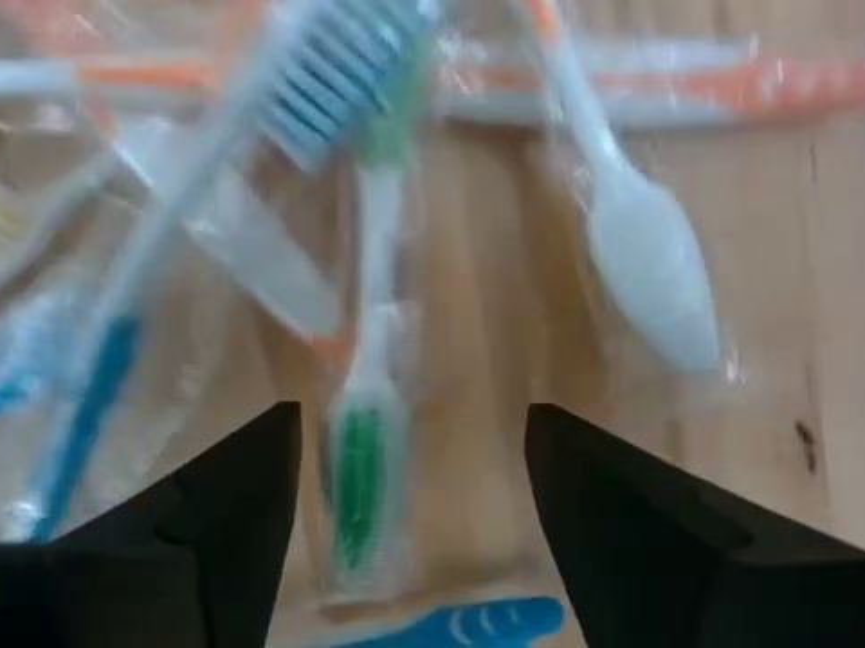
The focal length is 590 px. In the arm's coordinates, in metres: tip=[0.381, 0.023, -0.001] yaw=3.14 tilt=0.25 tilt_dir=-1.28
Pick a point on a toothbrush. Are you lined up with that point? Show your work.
Toothbrush: at (640, 234)
Spot straight below the gripper: (415, 415)
Error right in the picture ≈ 0.035 m
Error up in the picture ≈ 0.035 m
Picture right, in the arm's axes = (cos(yaw), sin(yaw)) = (cos(3.14), sin(3.14)) = (-1.000, 0.002)
Picture up, in the arm's axes = (-sin(yaw), cos(yaw)) = (-0.002, -1.000)
Move = error right · picture right + error up · picture up = 0.035 · (-1.000, 0.002) + 0.035 · (-0.002, -1.000) = (-0.035, -0.035) m
Goal = tip + move = (0.381, 0.023) + (-0.035, -0.035) = (0.346, -0.012) m
Distance to move = √((-0.035)² + (-0.035)²) = 0.049 m
Lined up (within 0.02 m)? 0.049 ≥ 0.02, so no
